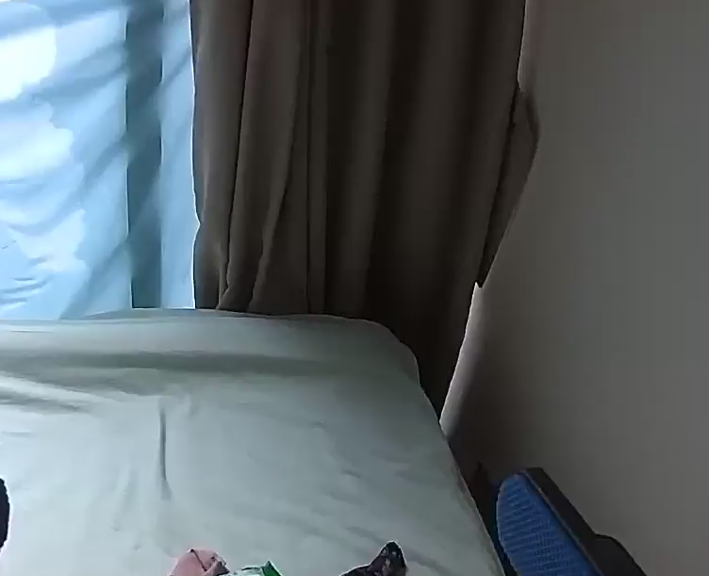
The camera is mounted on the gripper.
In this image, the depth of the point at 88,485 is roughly 664 mm.
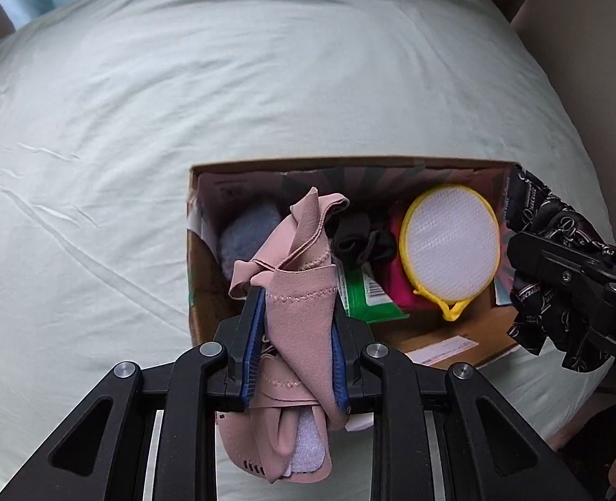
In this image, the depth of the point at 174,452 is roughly 44 mm.
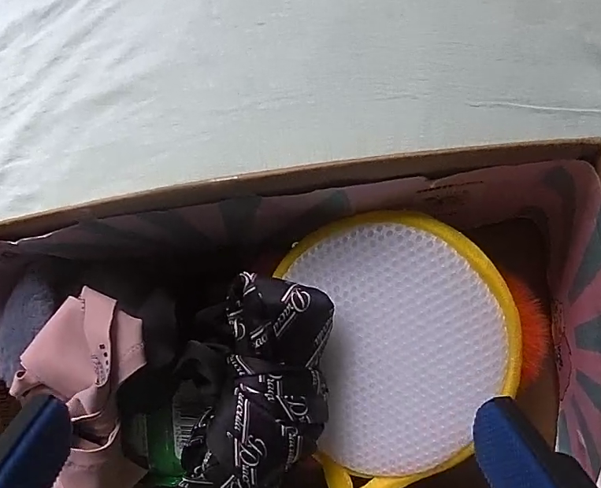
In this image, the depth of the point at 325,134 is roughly 256 mm.
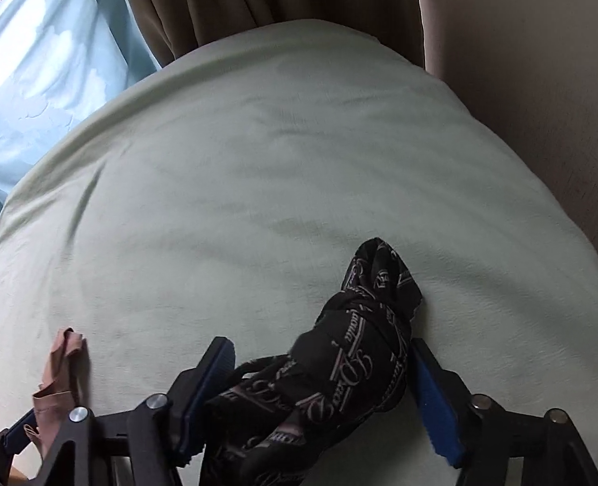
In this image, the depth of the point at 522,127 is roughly 303 mm.
